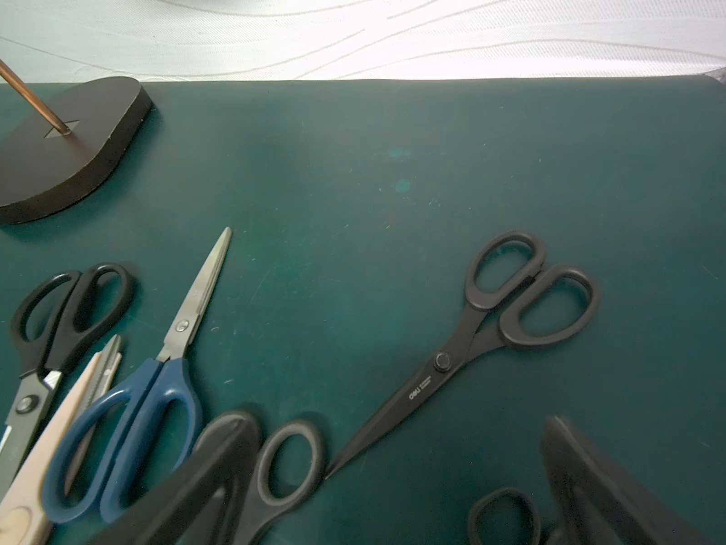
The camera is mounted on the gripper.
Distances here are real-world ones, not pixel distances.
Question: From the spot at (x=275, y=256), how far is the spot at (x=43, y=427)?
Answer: Best guess: 15.6 centimeters.

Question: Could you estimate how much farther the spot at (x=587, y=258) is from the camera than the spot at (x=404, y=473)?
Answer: Roughly 5.5 centimeters farther from the camera.

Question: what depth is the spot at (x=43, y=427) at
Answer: I'd say 18.5 centimeters.

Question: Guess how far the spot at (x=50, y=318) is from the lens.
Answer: Looks like 21.5 centimeters.

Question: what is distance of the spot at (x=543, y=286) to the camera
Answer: Its depth is about 18.6 centimeters.

